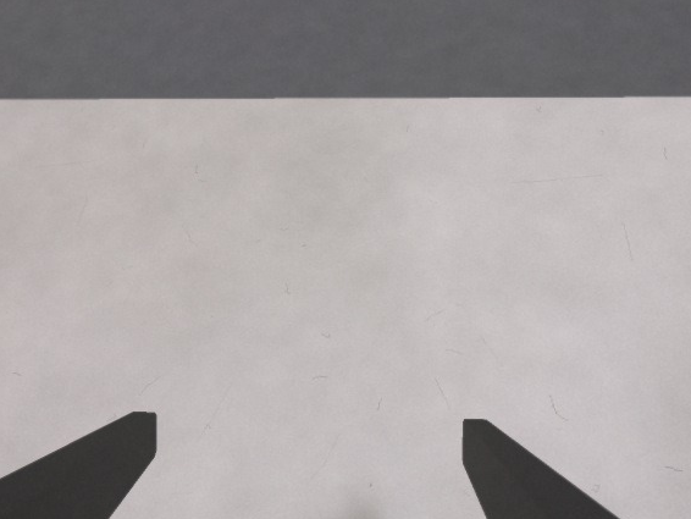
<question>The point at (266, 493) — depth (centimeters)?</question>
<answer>Close to 18.1 cm.</answer>
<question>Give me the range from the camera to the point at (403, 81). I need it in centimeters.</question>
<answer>It's 124.3 cm away.</answer>
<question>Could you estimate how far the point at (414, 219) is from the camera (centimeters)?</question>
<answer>22.8 cm.</answer>
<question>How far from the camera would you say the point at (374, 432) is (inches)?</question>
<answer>Close to 7.3 in.</answer>
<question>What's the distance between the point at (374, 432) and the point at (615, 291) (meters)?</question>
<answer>About 0.103 m apart.</answer>
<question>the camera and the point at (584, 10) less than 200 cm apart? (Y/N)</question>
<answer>Y</answer>
